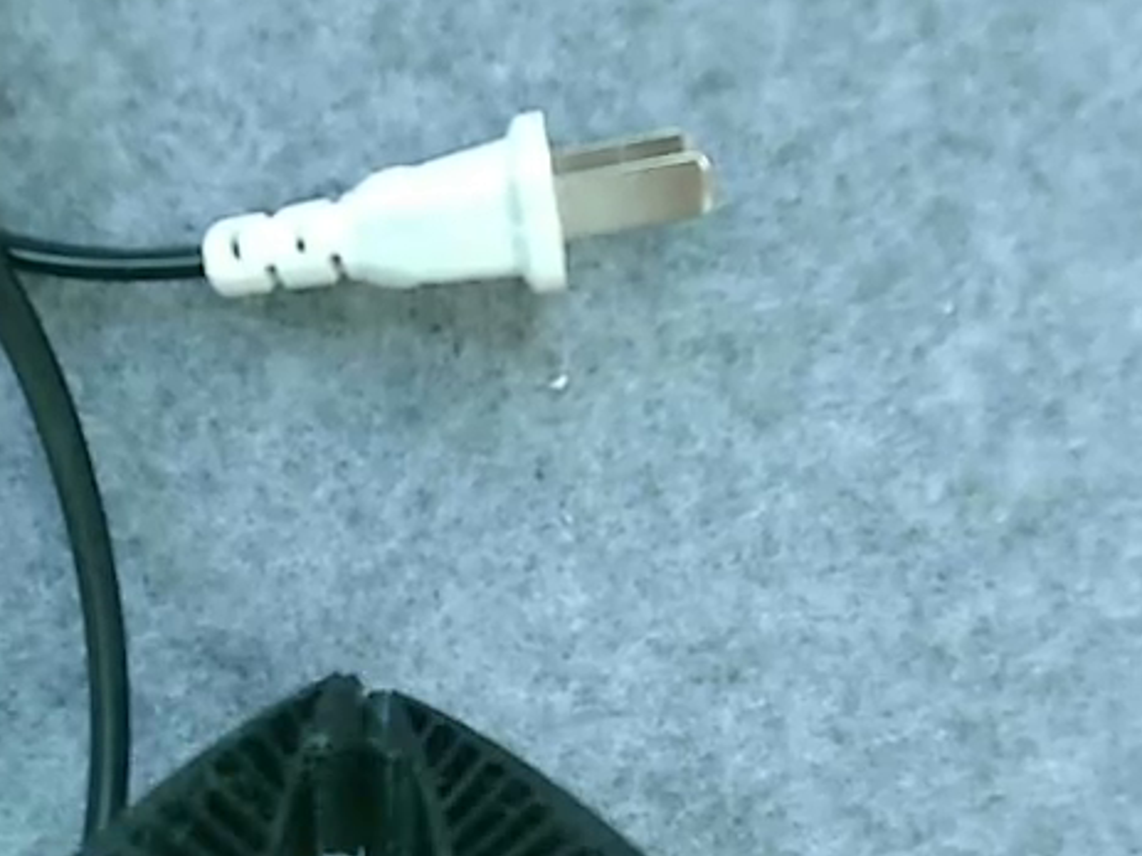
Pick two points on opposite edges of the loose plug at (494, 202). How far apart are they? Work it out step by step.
Physical size ≈ 4.7 cm
Endpoints: (286, 206), (713, 199)
Size in the image = √((713 − 286)² + (206 − 199)²) = 427 px
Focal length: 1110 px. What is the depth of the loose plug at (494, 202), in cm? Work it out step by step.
Distance = focal length × physical size / size in the image = 1110 × 4.7 / 427 = 12.2 cm
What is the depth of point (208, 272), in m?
0.125
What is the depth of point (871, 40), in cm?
13.4
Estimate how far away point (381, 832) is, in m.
0.114
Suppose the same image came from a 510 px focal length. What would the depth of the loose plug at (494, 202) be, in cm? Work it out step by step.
Distance = focal length × physical size / size in the image = 510 × 4.7 / 427 = 5.6 cm
